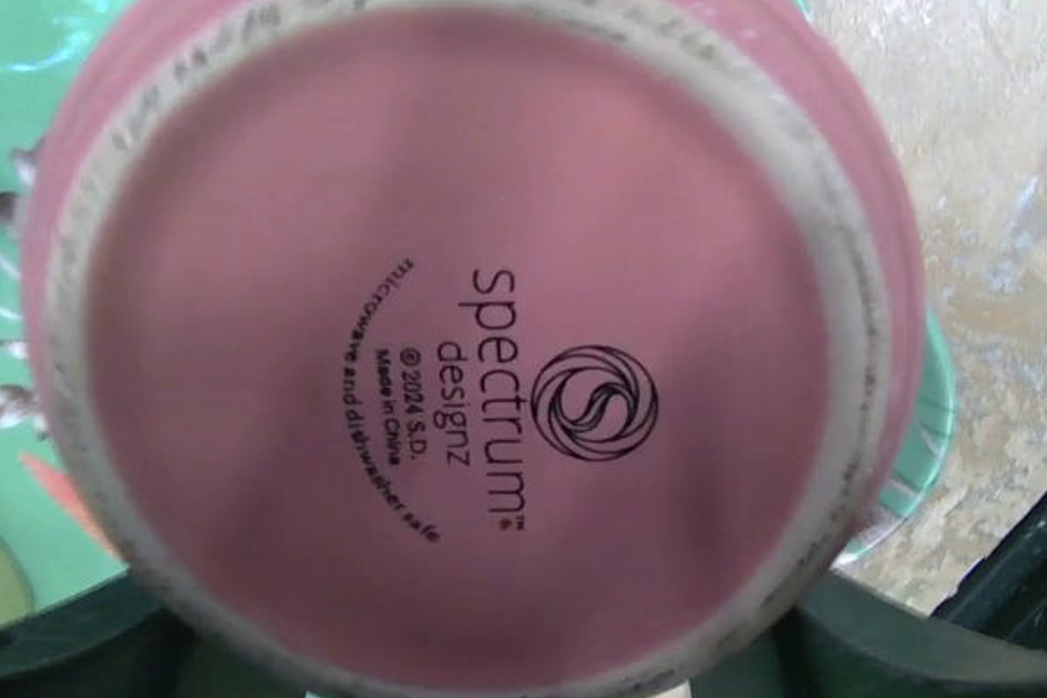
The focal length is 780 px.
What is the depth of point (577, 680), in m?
0.082
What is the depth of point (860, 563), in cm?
22.0
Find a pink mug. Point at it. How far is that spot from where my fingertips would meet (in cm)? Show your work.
Where the fingertips would meet: pixel (499, 493), depth ~ 14.8 cm
Pink mug: pixel (474, 255), depth ~ 7.1 cm
Forward = object depth - fingertip depth = 7.1 - 14.8 = -7.7 cm
Right of the fingertips ~ 0.2 cm
Down from the fingertips ~ -3.4 cm
Distance = sqrt(forward**2 + right**2 + down**2) = sqrt((-7.7)**2 + 0.2**2 + (-3.4)**2) = 8.4 cm
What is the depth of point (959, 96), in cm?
17.2
